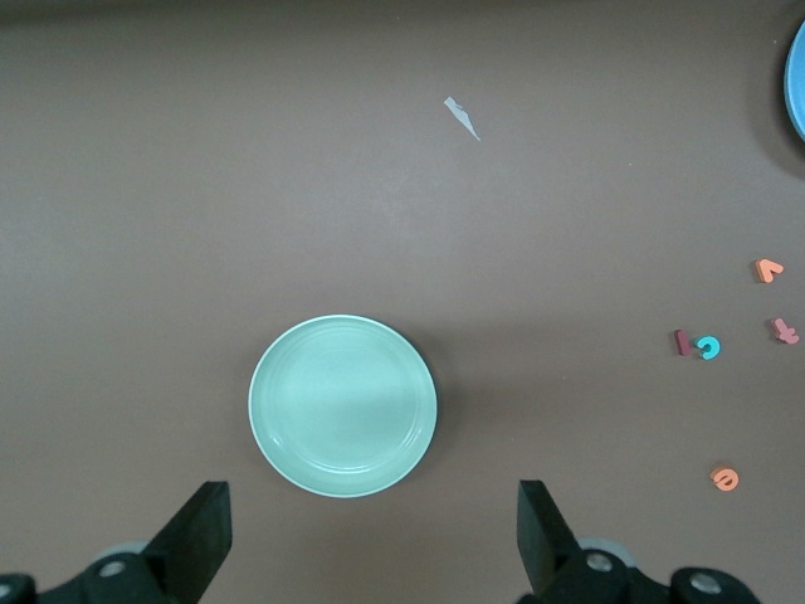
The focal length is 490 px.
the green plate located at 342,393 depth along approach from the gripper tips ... 36.0 cm
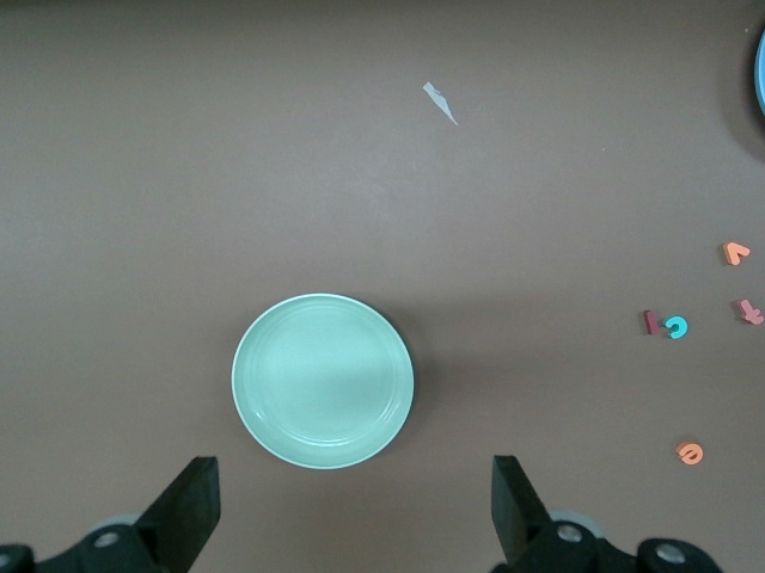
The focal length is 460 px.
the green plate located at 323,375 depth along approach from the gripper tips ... 35.2 cm
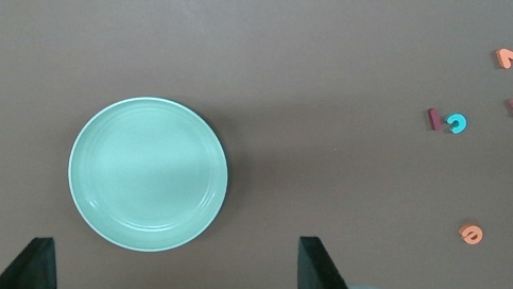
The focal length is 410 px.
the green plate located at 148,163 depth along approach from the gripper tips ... 36.0 cm
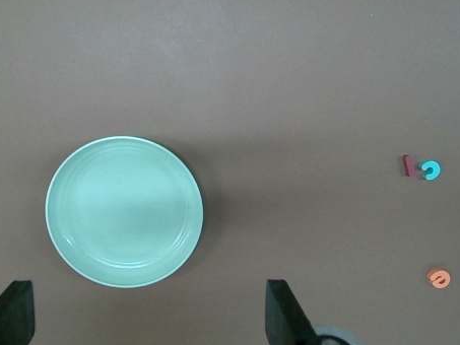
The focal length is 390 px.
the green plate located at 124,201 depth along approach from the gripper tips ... 34.3 cm
